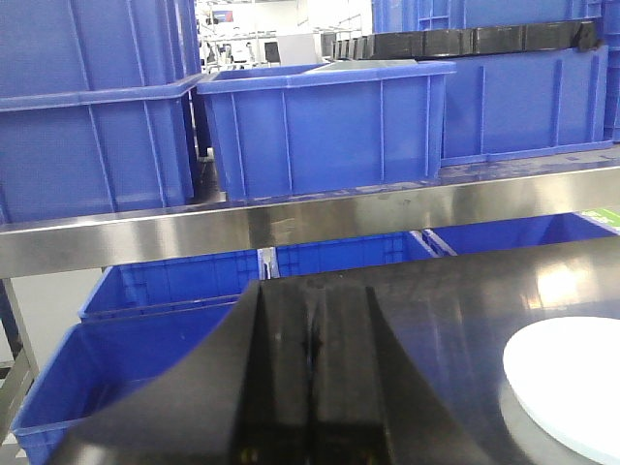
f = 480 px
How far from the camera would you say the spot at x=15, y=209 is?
0.62 meters

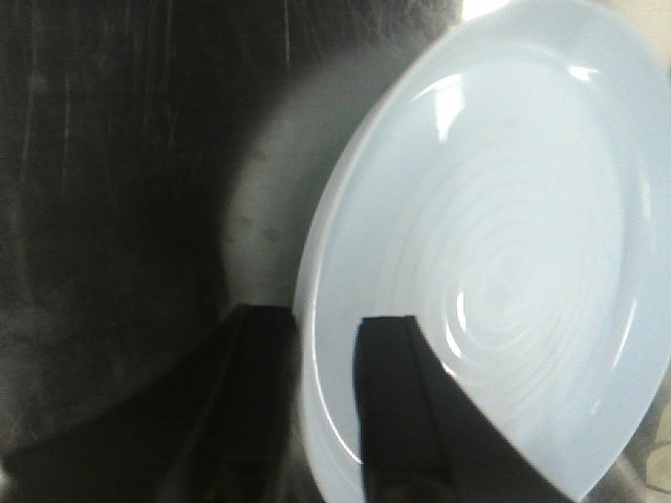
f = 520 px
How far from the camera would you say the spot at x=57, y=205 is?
0.11 meters

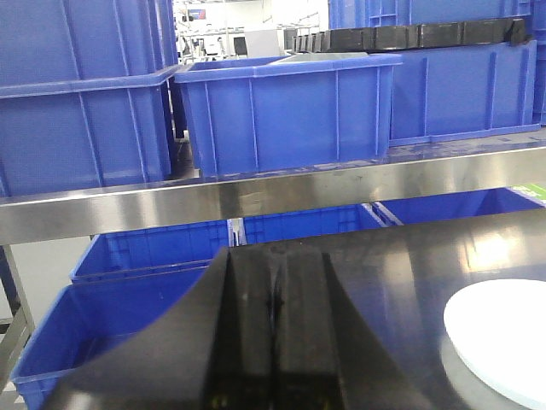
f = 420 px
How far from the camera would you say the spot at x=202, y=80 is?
0.61 meters

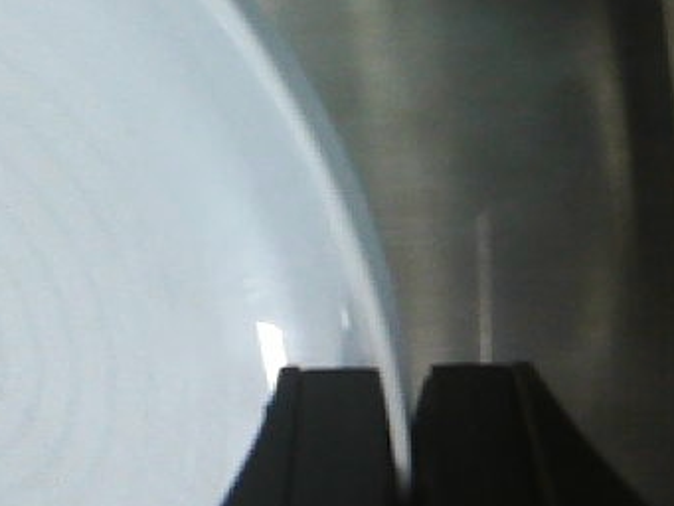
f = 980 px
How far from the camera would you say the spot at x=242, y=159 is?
0.15 meters

